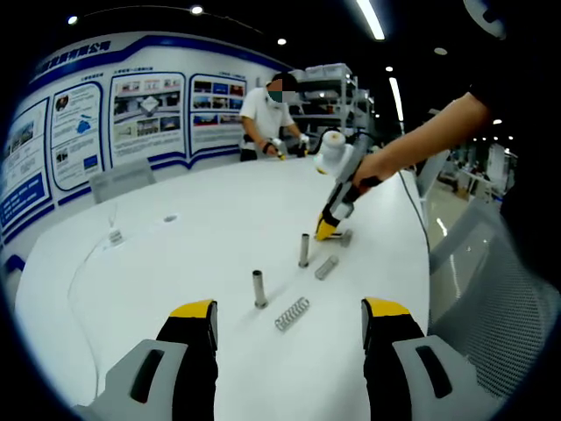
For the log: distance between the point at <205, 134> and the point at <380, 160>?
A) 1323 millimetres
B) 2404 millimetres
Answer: B
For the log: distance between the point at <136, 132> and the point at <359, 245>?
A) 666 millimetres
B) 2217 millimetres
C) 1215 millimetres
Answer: B
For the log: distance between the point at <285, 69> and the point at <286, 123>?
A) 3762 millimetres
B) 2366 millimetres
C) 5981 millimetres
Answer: B
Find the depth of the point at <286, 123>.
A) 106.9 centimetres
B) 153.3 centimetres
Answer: B
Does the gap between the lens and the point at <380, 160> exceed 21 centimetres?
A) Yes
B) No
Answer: A
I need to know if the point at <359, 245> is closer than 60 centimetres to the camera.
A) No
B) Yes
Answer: B
